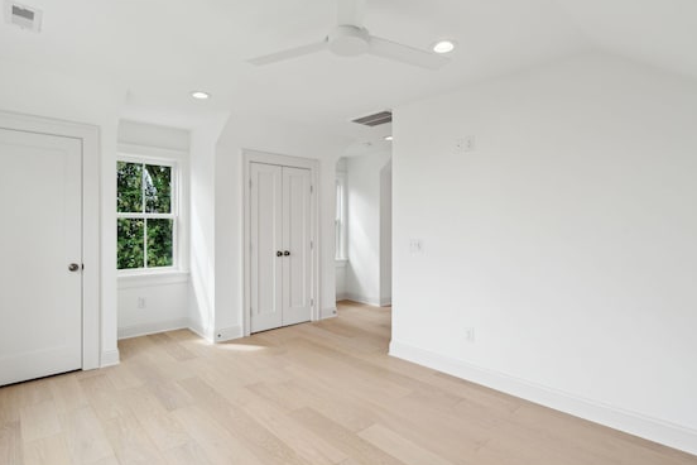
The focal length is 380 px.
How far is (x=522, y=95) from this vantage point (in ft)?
9.49

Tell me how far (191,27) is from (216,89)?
1.06 metres

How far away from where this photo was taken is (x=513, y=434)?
7.97ft

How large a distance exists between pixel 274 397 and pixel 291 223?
234 cm

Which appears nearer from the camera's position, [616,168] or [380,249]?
[616,168]

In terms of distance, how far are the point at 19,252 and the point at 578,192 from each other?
428 cm

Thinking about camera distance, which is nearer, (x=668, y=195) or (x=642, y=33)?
(x=642, y=33)

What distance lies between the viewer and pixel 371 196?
6.16 meters

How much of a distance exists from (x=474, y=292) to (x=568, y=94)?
1643 mm

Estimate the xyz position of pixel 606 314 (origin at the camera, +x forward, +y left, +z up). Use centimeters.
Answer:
(255, -170, -53)

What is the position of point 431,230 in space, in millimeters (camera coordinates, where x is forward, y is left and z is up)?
(3498, -756, 22)

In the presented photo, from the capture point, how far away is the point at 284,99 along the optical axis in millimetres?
3517

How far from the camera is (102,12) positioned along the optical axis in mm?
2017

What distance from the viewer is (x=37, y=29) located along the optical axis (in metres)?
2.21

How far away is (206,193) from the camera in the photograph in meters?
4.28

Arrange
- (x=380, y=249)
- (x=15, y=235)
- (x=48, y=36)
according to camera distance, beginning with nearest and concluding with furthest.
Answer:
(x=48, y=36), (x=15, y=235), (x=380, y=249)

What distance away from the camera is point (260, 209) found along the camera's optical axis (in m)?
4.49

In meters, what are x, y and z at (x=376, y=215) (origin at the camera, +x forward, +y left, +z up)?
(6.11, -0.45, 0.28)

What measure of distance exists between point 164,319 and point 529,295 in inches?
157

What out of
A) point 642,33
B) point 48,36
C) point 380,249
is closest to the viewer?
point 642,33

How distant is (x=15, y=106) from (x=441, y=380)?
13.4 feet

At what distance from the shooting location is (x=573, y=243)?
268cm

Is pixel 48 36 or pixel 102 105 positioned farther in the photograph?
pixel 102 105
